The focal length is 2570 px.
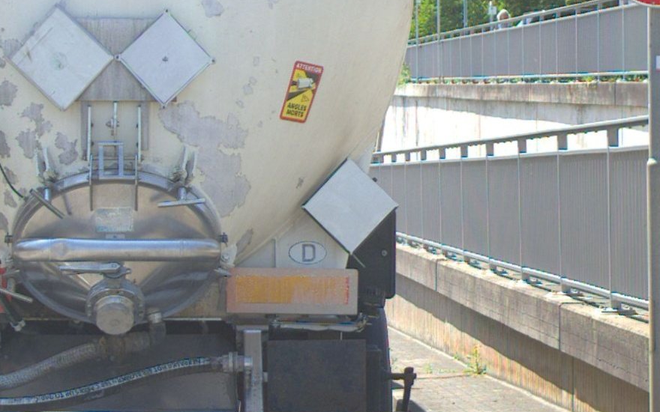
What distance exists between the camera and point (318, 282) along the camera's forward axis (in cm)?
1078

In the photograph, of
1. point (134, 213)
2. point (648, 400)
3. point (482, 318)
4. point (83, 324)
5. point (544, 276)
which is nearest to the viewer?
point (134, 213)

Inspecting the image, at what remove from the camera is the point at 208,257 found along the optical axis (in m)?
9.82

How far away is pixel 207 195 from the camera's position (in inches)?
398

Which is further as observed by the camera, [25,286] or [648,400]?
[648,400]

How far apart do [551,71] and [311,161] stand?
130 ft

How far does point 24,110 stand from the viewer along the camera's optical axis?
10.1m

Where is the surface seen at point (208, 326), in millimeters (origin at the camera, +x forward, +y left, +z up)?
(10790, 512, -502)

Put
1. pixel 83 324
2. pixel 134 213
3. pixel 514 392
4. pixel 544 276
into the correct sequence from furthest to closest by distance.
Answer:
pixel 544 276 → pixel 514 392 → pixel 83 324 → pixel 134 213

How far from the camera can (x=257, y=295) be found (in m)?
10.7

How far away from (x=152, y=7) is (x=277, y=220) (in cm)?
108

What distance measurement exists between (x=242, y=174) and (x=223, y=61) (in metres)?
0.51

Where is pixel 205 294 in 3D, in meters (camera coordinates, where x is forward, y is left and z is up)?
(10.47, 0.51, -0.36)

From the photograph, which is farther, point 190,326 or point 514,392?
point 514,392

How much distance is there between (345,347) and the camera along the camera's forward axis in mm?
10737

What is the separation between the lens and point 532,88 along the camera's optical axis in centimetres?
5109

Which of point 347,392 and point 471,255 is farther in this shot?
point 471,255

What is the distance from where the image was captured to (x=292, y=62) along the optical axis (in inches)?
407

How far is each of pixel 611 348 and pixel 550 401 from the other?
10.2 ft

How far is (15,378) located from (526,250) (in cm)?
1341

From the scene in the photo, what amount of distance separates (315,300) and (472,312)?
17548mm

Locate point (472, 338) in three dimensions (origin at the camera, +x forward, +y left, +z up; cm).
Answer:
(2821, -156, -144)

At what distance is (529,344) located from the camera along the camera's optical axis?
23.0 meters
